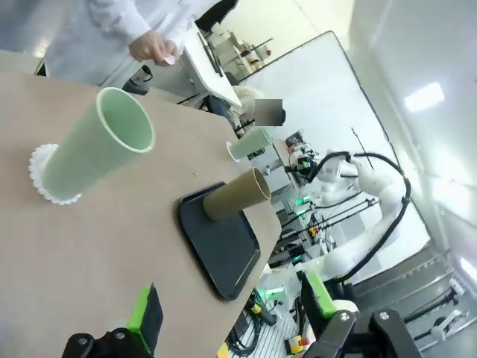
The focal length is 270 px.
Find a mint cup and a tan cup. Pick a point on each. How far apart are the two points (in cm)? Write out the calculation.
Mint cup: pixel (120, 115), depth ≈ 31.7 cm
Tan cup: pixel (247, 190), depth ≈ 61.9 cm
Difference in the image plane ≈ 20.4 cm
Depth difference = 61.9 − 31.7 = 30.2 cm
Straight-line distance = √(difference in the image plane² + depth difference²) = √(20.4² + 30.2²) = 36.4 cm
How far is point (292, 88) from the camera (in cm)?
343.7
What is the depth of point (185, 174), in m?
0.679
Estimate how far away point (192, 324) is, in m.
0.444
